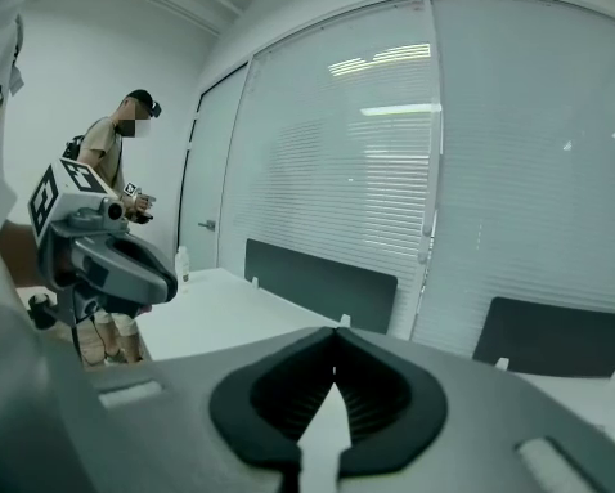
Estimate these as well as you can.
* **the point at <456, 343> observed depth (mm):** 487
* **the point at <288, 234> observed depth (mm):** 913
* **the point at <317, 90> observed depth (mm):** 791
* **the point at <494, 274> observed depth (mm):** 425
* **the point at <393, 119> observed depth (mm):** 595
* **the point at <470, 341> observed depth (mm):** 458
